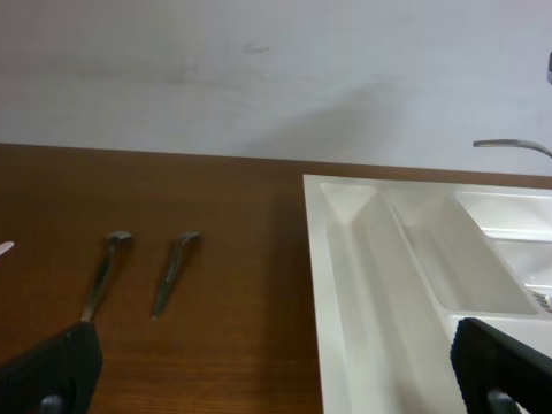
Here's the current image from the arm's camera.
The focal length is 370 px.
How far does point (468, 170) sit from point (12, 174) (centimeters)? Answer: 71 centimeters.
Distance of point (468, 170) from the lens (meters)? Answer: 0.63 meters.
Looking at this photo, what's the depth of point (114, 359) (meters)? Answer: 0.28 meters.
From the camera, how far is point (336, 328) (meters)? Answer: 0.26 meters.
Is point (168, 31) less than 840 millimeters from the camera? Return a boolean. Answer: True
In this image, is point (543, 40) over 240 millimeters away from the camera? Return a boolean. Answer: True
